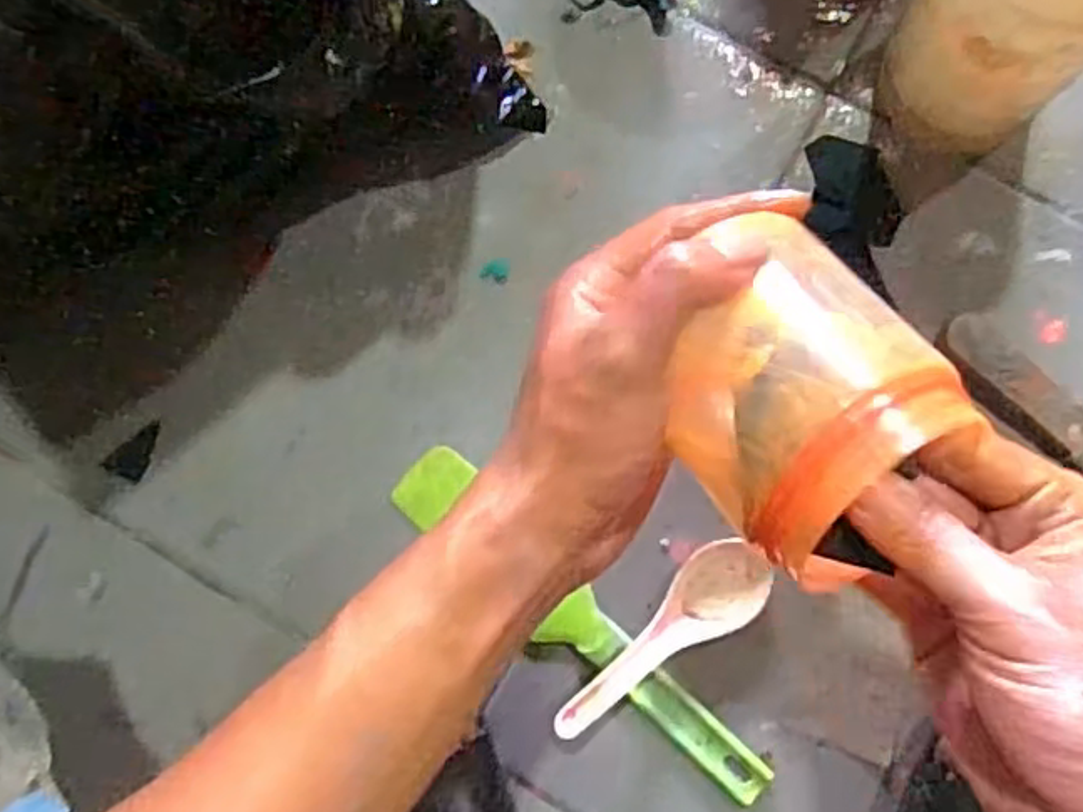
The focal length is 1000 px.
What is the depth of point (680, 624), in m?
0.497
